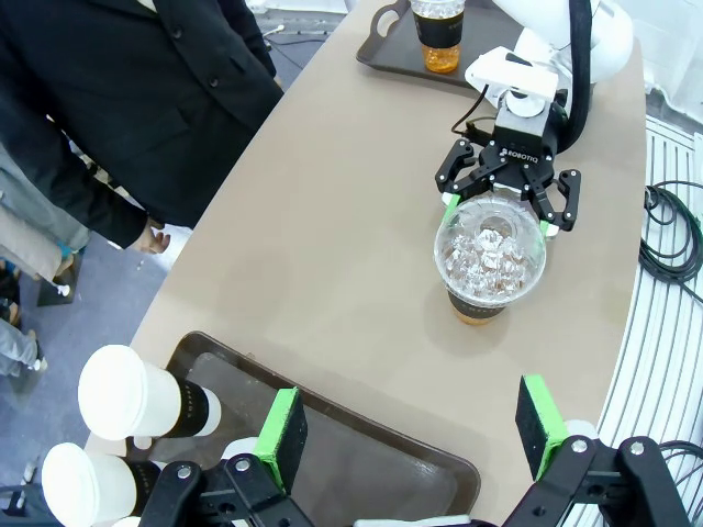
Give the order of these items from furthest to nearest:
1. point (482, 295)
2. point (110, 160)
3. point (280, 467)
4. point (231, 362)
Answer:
point (110, 160)
point (231, 362)
point (482, 295)
point (280, 467)

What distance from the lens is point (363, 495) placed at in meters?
0.380

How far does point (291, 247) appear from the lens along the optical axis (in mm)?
517

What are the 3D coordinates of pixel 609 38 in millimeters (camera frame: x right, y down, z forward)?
(255, -227, 285)

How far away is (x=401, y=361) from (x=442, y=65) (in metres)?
0.452

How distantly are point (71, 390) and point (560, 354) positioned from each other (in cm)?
202.6

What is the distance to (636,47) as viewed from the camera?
1.754ft

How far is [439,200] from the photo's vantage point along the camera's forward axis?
1.630ft

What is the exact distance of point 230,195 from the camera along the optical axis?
57.6 cm

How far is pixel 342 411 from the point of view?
1.328 feet

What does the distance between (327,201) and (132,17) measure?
0.394 m

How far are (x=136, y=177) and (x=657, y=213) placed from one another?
35.78 inches

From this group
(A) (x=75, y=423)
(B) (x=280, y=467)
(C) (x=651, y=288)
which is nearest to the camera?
(B) (x=280, y=467)

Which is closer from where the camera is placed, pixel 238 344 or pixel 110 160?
pixel 238 344

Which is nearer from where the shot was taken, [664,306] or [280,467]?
[280,467]

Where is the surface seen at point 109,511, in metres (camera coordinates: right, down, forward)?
(-0.233, 0.233, 0.282)

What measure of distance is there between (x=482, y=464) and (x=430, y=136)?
431 mm

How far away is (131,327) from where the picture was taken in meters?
1.594

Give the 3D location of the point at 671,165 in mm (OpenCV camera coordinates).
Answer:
(622, -202, 571)

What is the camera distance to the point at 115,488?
0.303m

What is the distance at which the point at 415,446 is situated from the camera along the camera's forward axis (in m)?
0.376

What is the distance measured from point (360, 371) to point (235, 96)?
48.6 centimetres

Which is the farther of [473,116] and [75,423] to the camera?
[75,423]
